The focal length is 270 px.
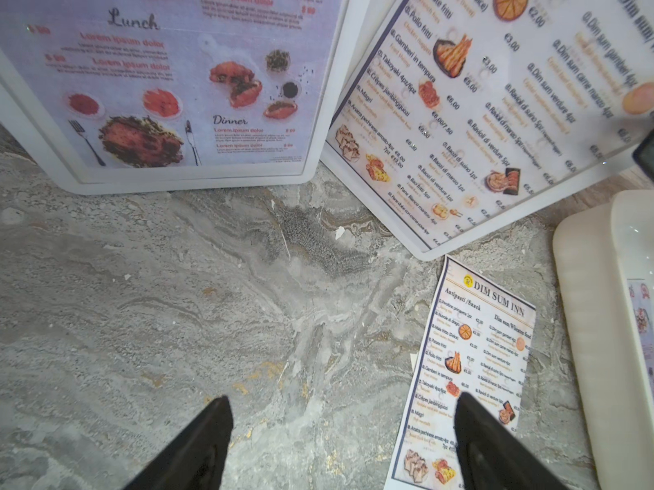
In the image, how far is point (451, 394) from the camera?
25.3 cm

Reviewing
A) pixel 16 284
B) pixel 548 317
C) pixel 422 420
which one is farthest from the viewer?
pixel 548 317

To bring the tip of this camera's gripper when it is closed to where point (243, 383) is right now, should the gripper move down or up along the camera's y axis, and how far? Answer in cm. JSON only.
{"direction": "down", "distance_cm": 4.2}

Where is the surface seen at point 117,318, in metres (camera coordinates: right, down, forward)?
(-0.135, 0.045, 0.186)

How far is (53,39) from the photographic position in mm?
117

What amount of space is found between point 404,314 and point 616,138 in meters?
0.18

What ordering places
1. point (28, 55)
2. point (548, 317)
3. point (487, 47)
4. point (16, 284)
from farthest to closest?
1. point (548, 317)
2. point (16, 284)
3. point (487, 47)
4. point (28, 55)

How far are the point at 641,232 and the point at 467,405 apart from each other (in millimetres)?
523

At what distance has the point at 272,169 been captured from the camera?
215 millimetres

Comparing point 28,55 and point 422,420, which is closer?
point 28,55

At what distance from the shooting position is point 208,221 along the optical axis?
0.21 metres

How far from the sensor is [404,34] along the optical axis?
16.3 cm

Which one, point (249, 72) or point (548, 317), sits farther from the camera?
point (548, 317)

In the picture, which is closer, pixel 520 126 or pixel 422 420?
pixel 520 126

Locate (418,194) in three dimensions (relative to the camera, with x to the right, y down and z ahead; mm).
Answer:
(77, -39, 225)

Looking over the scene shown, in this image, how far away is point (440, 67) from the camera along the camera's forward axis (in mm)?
165

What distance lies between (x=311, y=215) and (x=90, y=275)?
0.507 ft

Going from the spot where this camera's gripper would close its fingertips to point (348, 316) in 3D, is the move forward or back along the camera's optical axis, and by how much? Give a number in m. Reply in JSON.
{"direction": "forward", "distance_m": 0.140}

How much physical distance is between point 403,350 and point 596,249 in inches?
9.12

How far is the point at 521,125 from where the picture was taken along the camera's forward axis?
164 millimetres

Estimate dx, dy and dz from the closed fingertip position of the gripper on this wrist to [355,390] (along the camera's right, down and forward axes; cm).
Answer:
(1.9, 6.1, 13.2)

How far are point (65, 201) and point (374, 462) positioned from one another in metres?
0.29

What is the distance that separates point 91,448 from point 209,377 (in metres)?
0.07

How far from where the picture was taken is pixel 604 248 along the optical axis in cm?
26.5

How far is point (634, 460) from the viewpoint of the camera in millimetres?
252

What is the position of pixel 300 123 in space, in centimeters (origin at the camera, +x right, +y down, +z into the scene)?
(-1.7, -7.4, 18.2)

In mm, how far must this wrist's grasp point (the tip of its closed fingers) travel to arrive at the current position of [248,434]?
141
